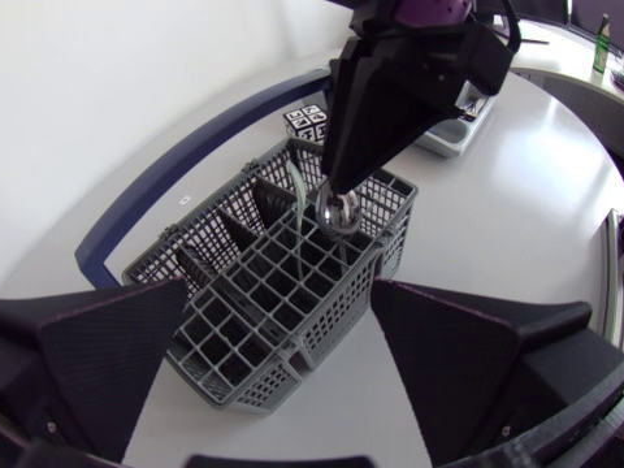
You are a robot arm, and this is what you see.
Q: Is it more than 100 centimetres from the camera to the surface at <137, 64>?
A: no
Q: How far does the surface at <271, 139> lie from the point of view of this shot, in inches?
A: 20.0 inches
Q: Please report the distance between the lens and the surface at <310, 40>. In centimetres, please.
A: 88.4 centimetres
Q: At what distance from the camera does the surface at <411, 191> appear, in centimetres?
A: 22.9 centimetres
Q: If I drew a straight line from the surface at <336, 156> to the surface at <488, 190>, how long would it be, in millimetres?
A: 317 millimetres
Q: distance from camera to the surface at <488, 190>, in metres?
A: 0.369 metres
